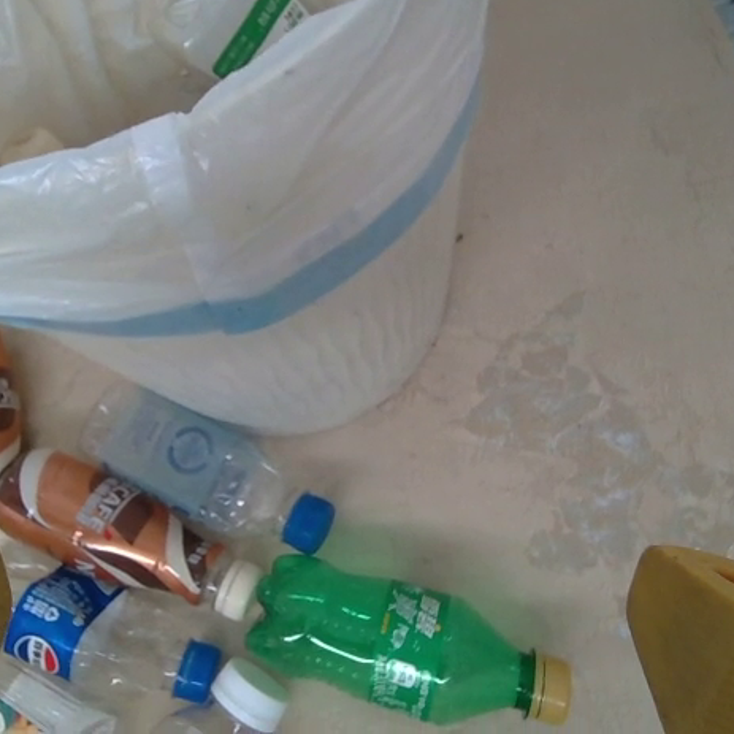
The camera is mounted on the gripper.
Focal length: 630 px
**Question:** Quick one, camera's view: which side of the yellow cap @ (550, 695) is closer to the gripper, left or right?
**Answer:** Left

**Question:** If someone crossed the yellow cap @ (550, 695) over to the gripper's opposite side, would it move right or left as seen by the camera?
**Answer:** Left

